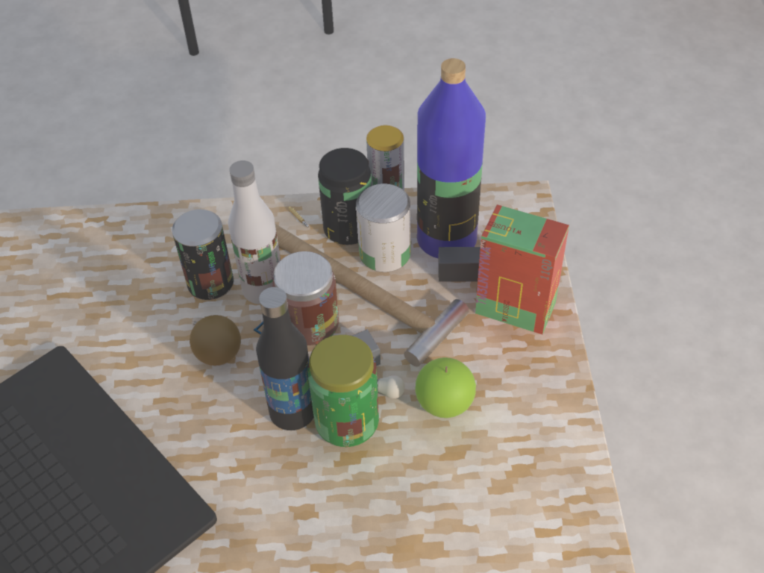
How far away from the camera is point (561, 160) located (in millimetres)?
2463

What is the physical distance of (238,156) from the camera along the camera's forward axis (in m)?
2.50

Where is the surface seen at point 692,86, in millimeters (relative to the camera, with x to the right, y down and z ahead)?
(813, -524, 2625)

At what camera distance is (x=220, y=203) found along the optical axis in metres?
1.52

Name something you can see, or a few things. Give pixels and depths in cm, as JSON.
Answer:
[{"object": "bulb", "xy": [391, 386], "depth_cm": 126.7}, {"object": "hammer", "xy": [389, 302], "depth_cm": 135.7}]

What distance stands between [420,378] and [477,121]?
13.04 inches

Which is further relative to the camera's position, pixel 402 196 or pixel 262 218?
pixel 402 196

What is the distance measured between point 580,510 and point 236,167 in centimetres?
58.5

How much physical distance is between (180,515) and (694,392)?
121.7 centimetres

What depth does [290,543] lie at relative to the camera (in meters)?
1.17

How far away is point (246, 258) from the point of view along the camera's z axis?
1318 mm

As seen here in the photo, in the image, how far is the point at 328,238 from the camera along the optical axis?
1.46 m

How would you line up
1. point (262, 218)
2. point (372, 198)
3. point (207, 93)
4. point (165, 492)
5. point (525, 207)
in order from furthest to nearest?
point (207, 93) > point (525, 207) > point (372, 198) > point (262, 218) > point (165, 492)

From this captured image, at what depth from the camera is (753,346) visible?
209.4cm

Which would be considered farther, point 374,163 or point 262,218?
point 374,163

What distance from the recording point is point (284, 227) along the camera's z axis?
148.2cm

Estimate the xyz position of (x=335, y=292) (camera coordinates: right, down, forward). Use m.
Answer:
(-0.061, 0.008, 1.304)

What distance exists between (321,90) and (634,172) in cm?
84.2
